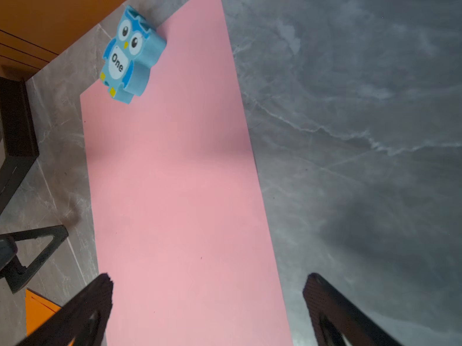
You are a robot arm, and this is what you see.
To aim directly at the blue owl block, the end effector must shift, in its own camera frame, up.
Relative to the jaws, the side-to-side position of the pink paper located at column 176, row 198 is 2.9 cm to the left.
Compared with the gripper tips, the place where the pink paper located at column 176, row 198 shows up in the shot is higher.
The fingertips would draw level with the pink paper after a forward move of 8.3 cm.
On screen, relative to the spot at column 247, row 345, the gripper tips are higher.
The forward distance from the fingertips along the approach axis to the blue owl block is 14.4 cm.
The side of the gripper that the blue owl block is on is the left.
